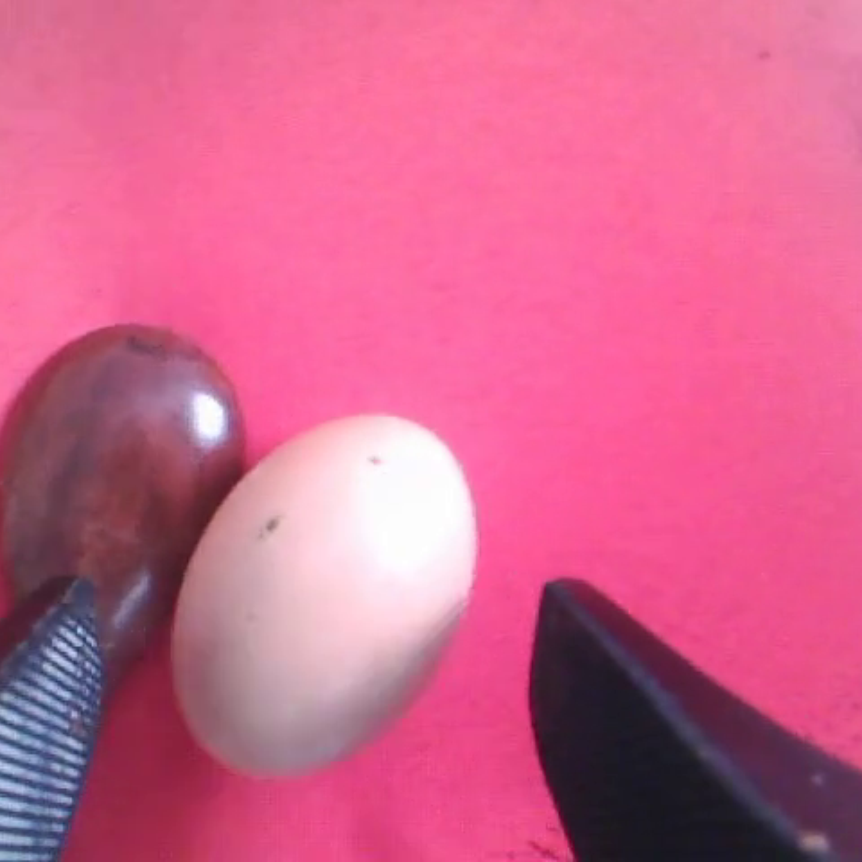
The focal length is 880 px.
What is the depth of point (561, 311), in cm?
15.3
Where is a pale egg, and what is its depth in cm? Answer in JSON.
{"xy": [325, 582], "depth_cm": 11.9}
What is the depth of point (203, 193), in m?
0.151
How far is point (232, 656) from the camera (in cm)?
12.1
